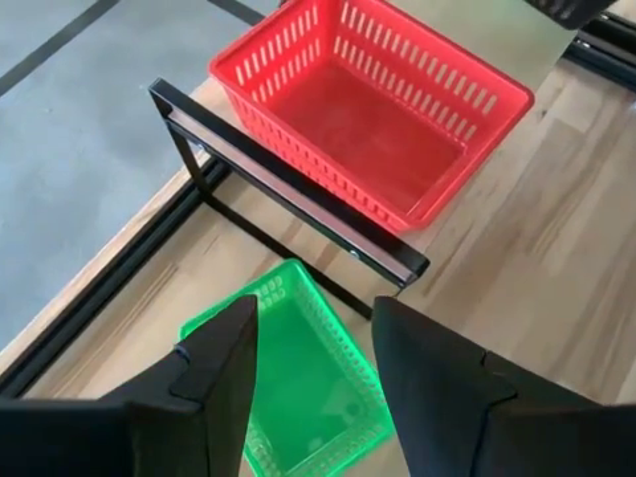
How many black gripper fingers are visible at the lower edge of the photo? Two gripper fingers
How far does the camera sit from the surface at [504, 190]? In cm, please. Return JSON. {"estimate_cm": 45.7}
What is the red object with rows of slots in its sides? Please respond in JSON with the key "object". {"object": "plastic basket"}
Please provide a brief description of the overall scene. The photo shows a wooden surface viewed from above, with a red plastic basket and a green plastic basket resting on either side of a black metal frame. Two black gripper fingers extend into view at the bottom, partly covering the green basket. A grey floor with dark lines is visible at the upper left.
Check which of the surface at [284, 272] and the surface at [386, 216] is farther from the camera. Return JSON. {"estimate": "surface at [284, 272]"}
does the surface at [473, 428] sit closer to the lens than the green basket near [301, 378] does
Return JSON. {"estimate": true}
